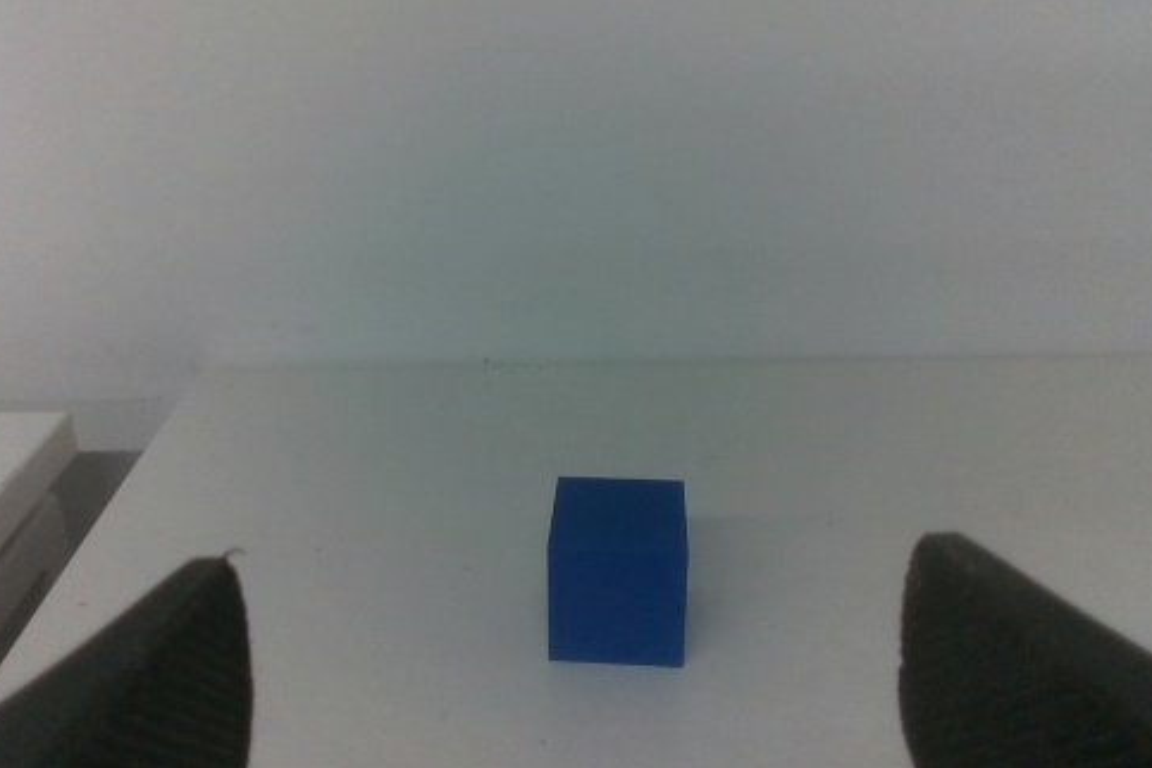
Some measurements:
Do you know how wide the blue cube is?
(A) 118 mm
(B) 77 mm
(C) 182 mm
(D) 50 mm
D
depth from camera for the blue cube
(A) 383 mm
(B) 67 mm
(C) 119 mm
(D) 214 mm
A
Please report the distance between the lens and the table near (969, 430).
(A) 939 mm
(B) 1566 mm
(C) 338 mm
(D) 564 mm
D
